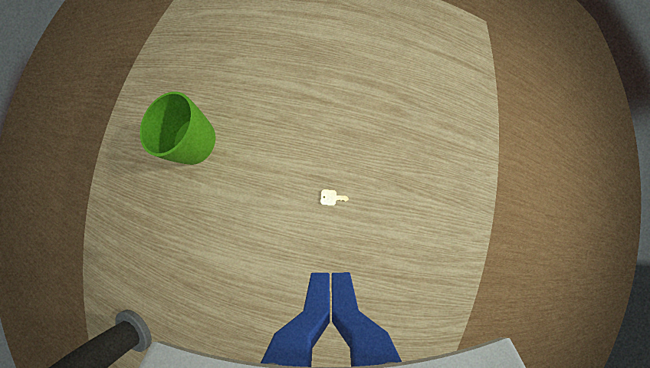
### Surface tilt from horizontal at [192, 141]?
88°

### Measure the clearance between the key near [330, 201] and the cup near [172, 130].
7 inches

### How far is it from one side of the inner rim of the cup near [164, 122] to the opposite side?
3 inches

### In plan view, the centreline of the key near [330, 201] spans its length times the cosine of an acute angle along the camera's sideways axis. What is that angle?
4°

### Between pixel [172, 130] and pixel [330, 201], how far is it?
11 inches

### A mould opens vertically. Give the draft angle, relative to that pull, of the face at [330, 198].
90°

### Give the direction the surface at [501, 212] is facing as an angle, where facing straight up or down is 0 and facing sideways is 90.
0°

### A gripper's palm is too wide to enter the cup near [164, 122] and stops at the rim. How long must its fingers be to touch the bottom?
3 inches

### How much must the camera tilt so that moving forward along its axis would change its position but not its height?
83°

